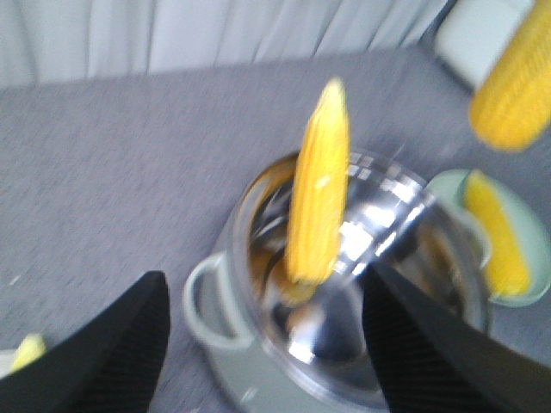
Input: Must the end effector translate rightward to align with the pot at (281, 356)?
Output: Yes
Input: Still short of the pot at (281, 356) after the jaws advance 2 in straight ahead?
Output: Yes
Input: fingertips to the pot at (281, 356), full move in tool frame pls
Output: 0.5 in to the right, then 5.7 in down, then 5.2 in forward
